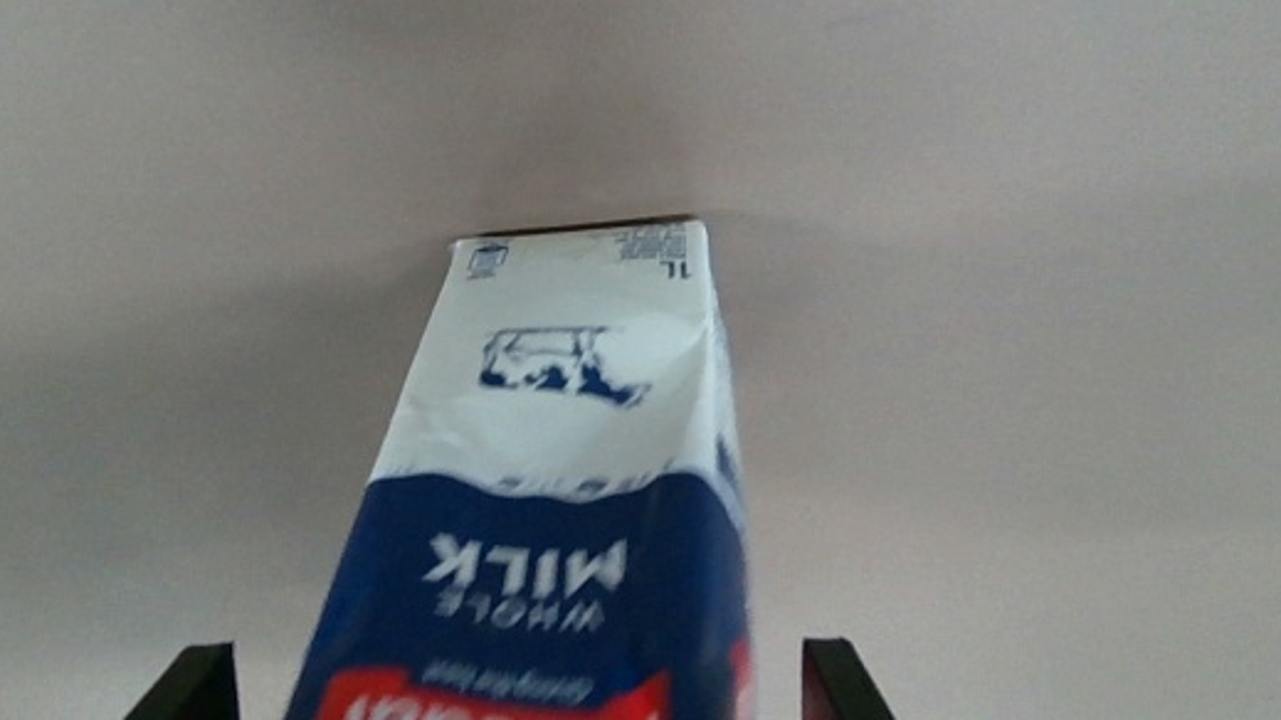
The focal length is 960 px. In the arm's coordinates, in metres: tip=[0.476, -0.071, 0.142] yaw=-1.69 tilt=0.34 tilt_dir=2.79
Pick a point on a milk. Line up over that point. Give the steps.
Milk: at (556, 556)
Where the gripper would land: (582, 298)
Error right in the picture: about 0.005 m (measured parallel to the ground, though from here the point appears left of the landing spot)
Error up in the picture: about 0.014 m (measured parallel to the ground, though from here the point appears below the landing spot)
Picture right, in the arm's axes = (cos(yaw), sin(yaw)) = (cos(-1.69), sin(-1.69)) = (-0.119, -0.993)
Picture up, in the arm's axes = (-sin(yaw), cos(yaw)) = (0.993, -0.119)
Move = error right * picture right + error up * picture up = 0.005 * (-0.119, -0.993) + 0.014 * (0.993, -0.119) = (0.013, -0.007) m
Goal = tip + move = (0.476, -0.071) + (0.013, -0.007) = (0.489, -0.078) m
Length of the move = sqrt(0.013^2 + (-0.007)^2) = 0.015 m
Lined up before the move (within 0.02 m)? 0.015 < 0.02, so yes
